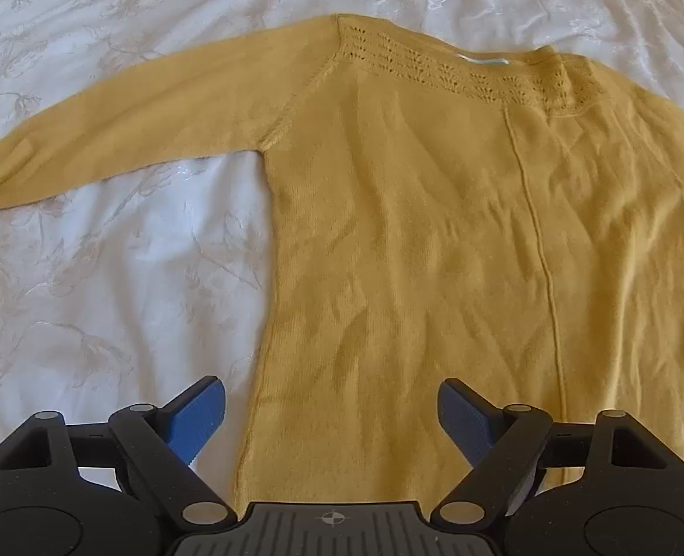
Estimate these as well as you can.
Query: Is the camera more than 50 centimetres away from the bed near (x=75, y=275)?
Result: no
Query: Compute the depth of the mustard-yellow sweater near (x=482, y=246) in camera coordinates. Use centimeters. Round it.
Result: 30
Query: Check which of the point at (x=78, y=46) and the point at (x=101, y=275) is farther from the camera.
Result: point at (x=78, y=46)
